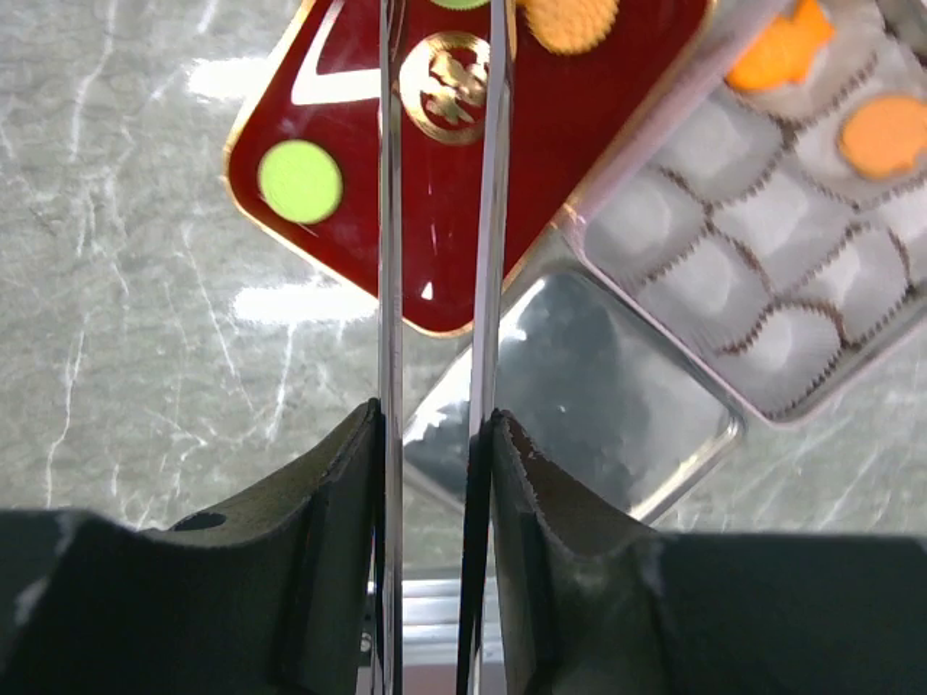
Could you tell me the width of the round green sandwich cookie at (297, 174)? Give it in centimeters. Around 4.6 centimeters.
